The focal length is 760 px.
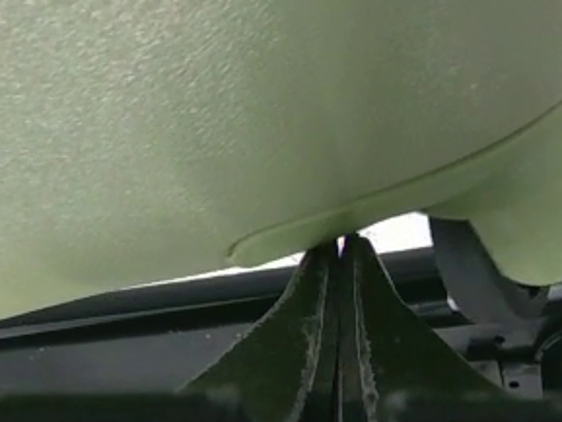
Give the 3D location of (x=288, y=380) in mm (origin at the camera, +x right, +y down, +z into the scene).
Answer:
(1, 18, 82)

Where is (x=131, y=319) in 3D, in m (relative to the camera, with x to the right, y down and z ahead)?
(-0.093, 0.068, 0.496)

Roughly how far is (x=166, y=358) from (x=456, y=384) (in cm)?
44.1

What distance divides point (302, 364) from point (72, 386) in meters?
0.494

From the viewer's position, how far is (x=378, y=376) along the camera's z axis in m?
0.081

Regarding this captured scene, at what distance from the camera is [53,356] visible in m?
0.529

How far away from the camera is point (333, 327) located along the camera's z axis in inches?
3.91

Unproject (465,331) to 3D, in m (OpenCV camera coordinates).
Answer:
(0.102, 0.066, 0.418)

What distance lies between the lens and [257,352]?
91 mm

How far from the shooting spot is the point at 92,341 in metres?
0.507

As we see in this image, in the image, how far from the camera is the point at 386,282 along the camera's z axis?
0.116 m

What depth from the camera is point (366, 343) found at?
92mm

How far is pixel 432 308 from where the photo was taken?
1.388ft

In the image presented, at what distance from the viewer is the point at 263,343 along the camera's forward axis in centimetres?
9.4
